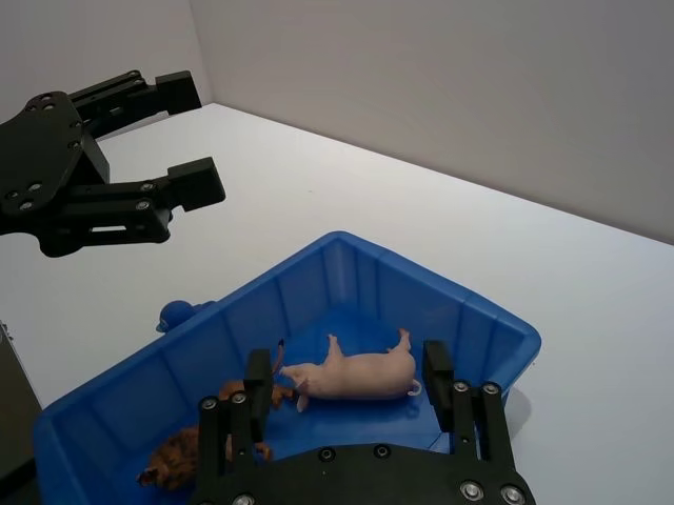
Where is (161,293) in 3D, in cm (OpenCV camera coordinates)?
(-17.4, 4.0, 41.4)

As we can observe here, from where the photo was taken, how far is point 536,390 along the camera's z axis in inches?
11.61

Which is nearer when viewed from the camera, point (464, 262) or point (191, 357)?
point (191, 357)

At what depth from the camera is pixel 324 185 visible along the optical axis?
553 millimetres

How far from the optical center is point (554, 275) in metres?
0.383

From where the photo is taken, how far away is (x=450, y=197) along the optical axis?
49.8 cm

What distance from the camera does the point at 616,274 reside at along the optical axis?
0.375 meters

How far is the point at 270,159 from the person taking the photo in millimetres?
627

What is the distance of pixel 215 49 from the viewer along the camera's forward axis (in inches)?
30.88

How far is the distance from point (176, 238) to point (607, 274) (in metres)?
0.452

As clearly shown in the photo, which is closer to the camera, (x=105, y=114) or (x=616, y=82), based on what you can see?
(x=105, y=114)

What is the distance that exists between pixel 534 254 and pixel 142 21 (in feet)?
2.413

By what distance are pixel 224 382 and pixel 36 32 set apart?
0.666 m

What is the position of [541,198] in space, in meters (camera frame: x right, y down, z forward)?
(0.240, -0.064, 0.480)

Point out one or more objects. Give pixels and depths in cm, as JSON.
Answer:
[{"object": "pig", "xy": [354, 376], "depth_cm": 28.6}, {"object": "box", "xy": [421, 277], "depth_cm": 29.6}]

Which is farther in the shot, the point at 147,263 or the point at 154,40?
the point at 154,40

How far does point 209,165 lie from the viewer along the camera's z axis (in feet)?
0.559

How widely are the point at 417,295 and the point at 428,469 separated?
20.2cm
